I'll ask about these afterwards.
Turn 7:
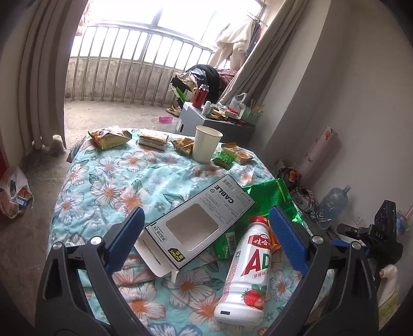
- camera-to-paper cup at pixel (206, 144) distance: 39.4 cm
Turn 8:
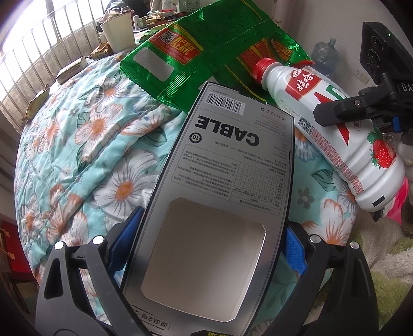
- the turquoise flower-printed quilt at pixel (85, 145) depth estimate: 12.8 cm
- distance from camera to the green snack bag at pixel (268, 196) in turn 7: 33.5 cm
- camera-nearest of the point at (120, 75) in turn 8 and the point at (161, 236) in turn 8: the point at (161, 236) in turn 8
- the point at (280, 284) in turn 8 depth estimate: 8.2 cm
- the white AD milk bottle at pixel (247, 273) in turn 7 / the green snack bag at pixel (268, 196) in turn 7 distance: 20.0 cm
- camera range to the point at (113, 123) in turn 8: 13.4 cm
